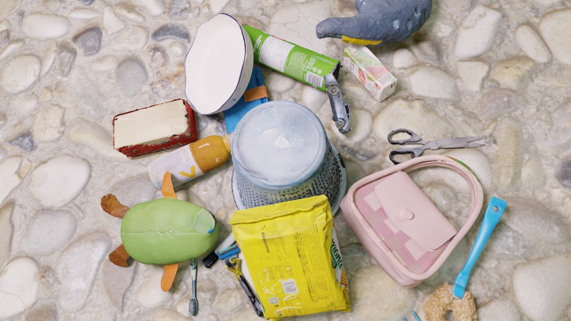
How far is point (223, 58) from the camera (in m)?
0.824
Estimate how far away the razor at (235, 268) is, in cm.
75.8
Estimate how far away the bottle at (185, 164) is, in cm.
82.6
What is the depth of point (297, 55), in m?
0.821
